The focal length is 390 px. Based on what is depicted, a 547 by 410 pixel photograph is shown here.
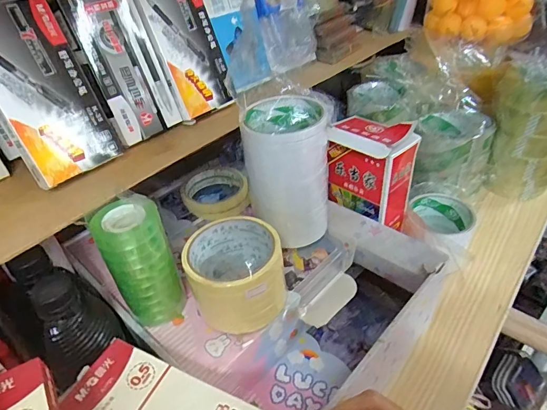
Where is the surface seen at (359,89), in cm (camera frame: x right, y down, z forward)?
(12.8, -17.1, 57.7)

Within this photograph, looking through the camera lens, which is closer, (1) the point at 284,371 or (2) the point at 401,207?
(1) the point at 284,371

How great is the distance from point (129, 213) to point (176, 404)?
154 mm

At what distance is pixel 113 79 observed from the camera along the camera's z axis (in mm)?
397

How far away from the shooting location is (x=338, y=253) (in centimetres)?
45.0

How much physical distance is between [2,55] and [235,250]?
0.268m

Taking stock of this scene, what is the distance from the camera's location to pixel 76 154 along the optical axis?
1.215ft

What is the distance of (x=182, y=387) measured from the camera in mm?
297

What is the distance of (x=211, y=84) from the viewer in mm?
468

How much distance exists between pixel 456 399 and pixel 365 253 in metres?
0.173

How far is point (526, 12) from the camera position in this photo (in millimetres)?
597

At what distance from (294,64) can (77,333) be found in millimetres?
423

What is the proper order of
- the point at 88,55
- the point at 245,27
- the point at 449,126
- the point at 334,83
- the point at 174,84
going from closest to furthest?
1. the point at 88,55
2. the point at 174,84
3. the point at 245,27
4. the point at 449,126
5. the point at 334,83

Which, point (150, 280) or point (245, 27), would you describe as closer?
point (150, 280)

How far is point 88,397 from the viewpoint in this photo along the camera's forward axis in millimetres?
296

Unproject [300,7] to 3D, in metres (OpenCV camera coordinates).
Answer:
(0.038, -0.282, 0.556)

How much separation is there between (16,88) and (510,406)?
0.896 meters

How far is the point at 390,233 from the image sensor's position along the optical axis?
44.6cm

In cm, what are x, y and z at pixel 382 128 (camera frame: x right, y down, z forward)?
(13.2, -9.3, 47.2)

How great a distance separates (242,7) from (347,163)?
9.40 inches

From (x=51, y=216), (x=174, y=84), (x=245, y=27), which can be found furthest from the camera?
(x=245, y=27)

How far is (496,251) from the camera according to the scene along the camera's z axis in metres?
0.555

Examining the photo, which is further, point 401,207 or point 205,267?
point 401,207
